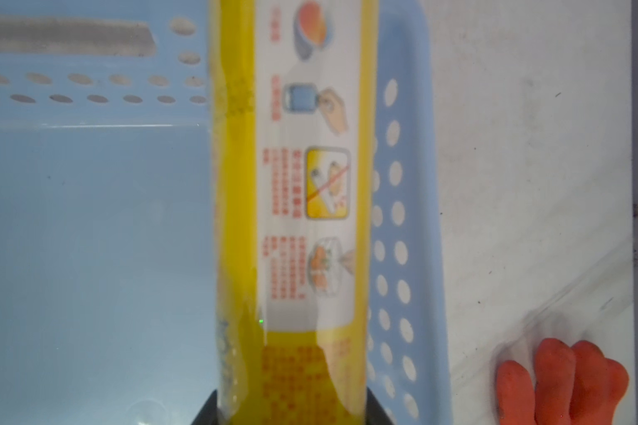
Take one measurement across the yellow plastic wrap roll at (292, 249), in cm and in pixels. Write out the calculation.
Real size ≈ 3.7 cm
Opposite edges: (216, 249), (369, 249)
Size in pixels = 369 − 216 = 153 px
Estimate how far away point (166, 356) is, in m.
0.157
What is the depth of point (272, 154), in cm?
6.2
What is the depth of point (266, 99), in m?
0.061
